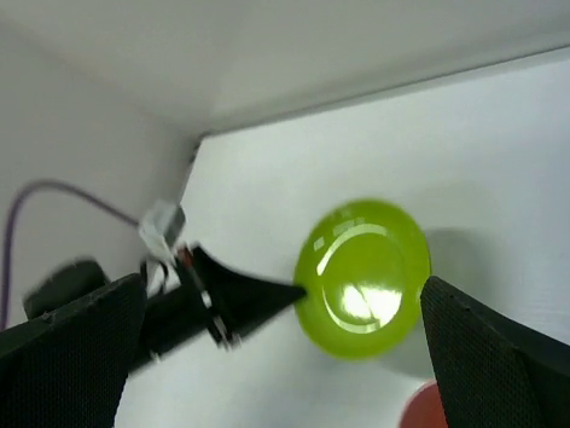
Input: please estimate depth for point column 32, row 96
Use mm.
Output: Somewhere near 792 mm.
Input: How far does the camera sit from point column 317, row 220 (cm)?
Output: I'd say 62.5 cm.
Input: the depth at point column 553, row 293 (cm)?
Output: Approximately 39.1 cm.
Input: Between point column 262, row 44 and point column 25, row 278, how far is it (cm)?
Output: About 53.6 cm, straight-line.
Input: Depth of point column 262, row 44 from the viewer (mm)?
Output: Around 625 mm.
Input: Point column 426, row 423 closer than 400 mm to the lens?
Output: Yep.
